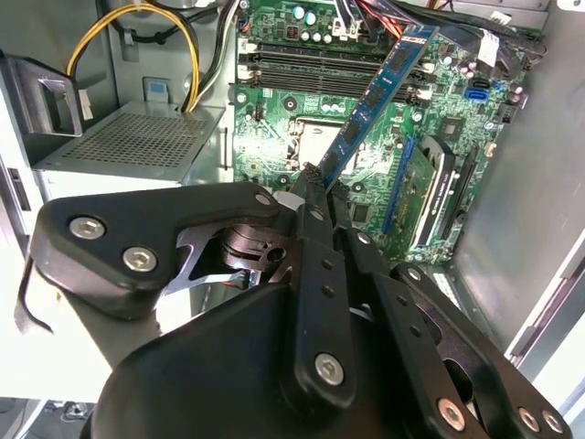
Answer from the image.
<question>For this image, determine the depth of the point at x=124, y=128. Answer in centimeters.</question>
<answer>Looks like 26.8 centimeters.</answer>
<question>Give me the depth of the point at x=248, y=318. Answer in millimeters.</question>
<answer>The point at x=248, y=318 sits about 75 millimeters away.</answer>
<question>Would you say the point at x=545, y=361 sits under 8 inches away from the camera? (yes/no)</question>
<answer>no</answer>
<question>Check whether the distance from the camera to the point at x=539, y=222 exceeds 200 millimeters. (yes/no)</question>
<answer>yes</answer>
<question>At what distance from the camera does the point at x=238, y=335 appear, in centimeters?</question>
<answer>7.0 centimeters.</answer>
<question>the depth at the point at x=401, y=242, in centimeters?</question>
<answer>About 32.7 centimeters.</answer>
